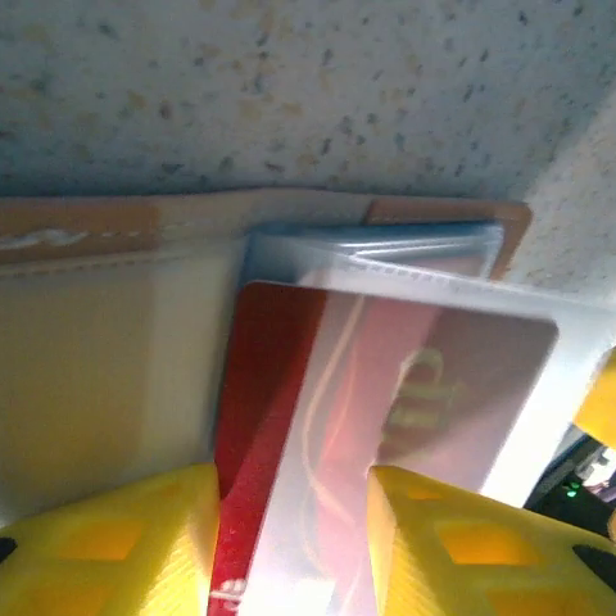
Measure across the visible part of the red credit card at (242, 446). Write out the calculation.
Actual span ≈ 1.3 cm
Edge pixels: (214, 439), (280, 457)
Span in pixels = √((280 − 214)² + (457 − 439)²) = 68 px
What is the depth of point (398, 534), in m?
0.068
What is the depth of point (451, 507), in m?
0.072
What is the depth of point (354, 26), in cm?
7.5
